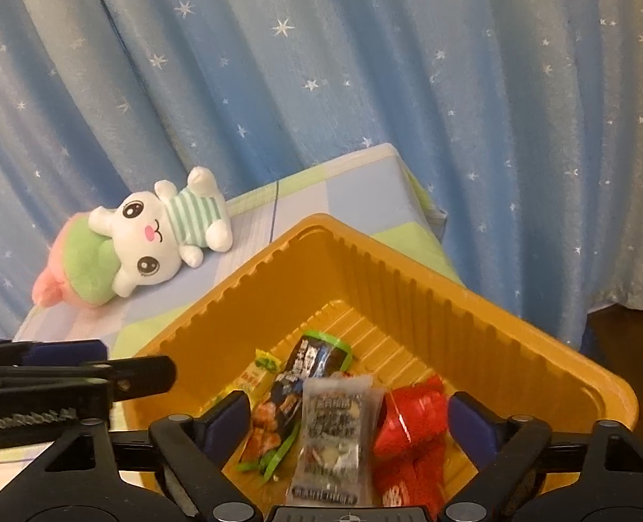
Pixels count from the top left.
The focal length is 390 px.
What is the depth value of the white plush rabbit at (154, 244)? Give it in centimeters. 46.4
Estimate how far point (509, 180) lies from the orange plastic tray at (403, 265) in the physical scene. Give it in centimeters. 60.0
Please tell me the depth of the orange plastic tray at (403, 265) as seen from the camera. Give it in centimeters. 23.8
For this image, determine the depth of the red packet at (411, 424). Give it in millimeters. 183
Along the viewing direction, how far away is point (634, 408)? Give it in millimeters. 116
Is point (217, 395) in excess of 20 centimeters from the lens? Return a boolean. True
